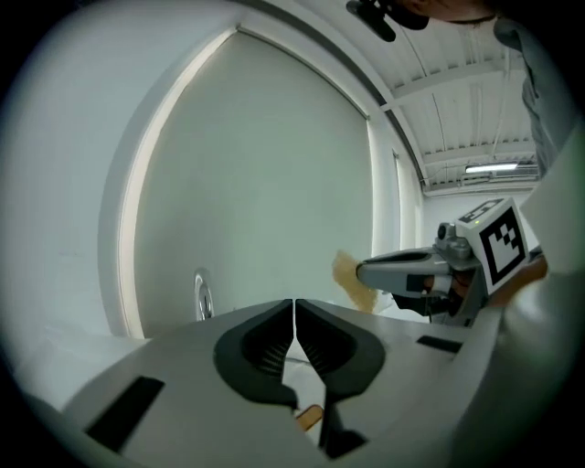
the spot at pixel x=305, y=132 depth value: 26.6 inches.
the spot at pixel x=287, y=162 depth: 23.7 inches.
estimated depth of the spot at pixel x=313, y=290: 27.4 inches.
